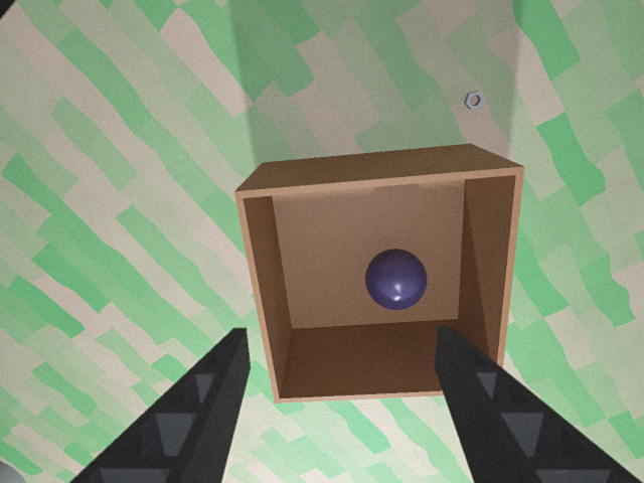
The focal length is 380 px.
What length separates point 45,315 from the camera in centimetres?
31.5

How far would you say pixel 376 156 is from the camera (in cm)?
23.9

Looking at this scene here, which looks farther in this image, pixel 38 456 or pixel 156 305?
pixel 38 456

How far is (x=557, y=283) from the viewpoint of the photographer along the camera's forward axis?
288 mm

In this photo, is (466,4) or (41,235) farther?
(41,235)

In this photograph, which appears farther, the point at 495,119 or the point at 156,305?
the point at 156,305

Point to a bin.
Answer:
(337,247)

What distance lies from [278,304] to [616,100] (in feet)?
0.835

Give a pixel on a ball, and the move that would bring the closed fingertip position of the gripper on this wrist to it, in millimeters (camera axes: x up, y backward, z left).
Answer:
(395, 279), offset (8, -129, -42)

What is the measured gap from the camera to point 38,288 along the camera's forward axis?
12.02 inches

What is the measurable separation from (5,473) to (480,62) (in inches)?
22.30

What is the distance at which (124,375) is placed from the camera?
13.30 inches

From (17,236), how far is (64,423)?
0.195 meters

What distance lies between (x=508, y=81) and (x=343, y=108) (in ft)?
0.342

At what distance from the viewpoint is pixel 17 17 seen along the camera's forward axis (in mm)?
231

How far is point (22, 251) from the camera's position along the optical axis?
293mm

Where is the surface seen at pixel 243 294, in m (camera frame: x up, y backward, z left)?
(-0.042, -0.301, 0.063)

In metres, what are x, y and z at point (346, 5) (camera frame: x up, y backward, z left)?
(0.140, -0.223, -0.015)

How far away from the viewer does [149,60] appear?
0.238 metres

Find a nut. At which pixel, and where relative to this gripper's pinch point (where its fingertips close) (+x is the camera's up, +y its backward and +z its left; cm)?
[477, 104], offset (11.9, -12.3, -9.2)
